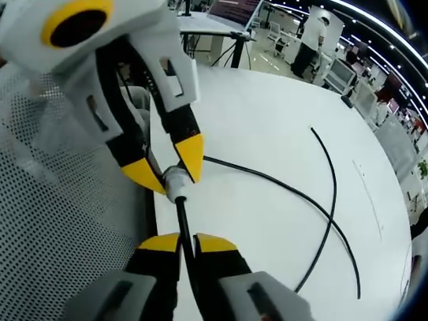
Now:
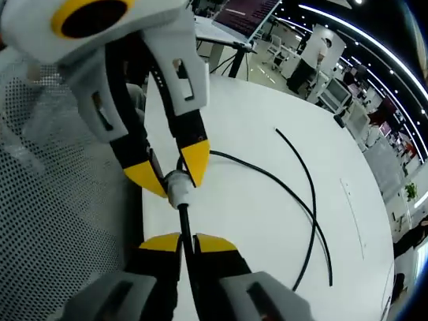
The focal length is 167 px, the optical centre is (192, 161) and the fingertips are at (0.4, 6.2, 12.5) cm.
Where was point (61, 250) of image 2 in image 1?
[79, 254]
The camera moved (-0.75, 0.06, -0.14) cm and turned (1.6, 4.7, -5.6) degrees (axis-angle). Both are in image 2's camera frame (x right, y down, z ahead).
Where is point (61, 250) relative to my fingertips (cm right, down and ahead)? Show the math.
Same point in image 1: (79, 254)
Lens distortion: too large to triangulate
Estimated depth ≈ 13.7 cm
Right of the camera ≈ -16.3 cm
Down from the camera ≈ 11.1 cm
Offset = (right, down, depth) − fingertips = (-16.3, 11.1, 13.7) − (0.4, 6.2, 12.5) = (-16.7, 4.9, 1.2) cm
Is that point where the fingertips would close? no
